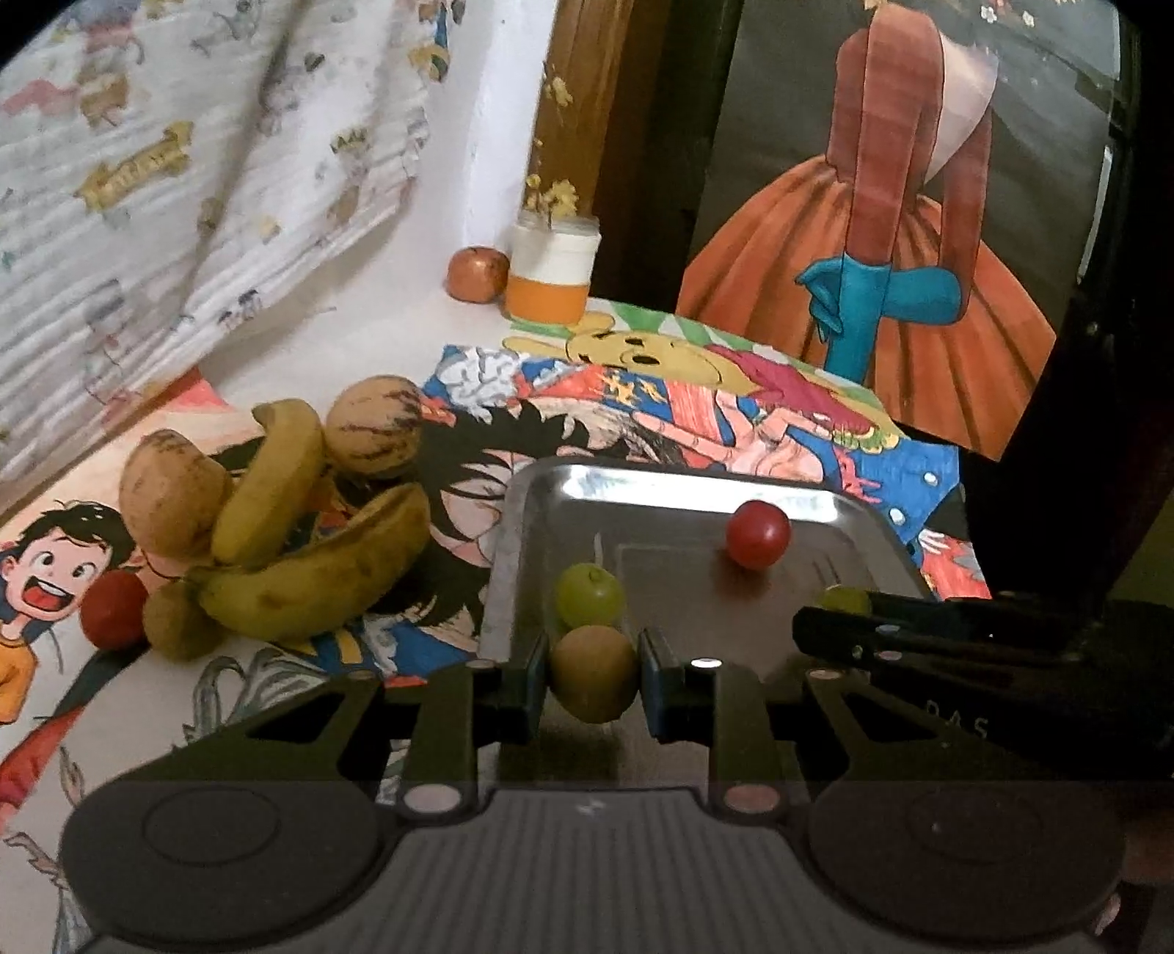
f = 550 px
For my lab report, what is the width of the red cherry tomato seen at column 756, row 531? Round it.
1 in wide.

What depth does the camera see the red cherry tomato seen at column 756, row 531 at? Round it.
Close to 9 in.

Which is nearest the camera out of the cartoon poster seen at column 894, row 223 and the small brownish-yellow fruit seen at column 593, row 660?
It looks like the small brownish-yellow fruit is nearer.

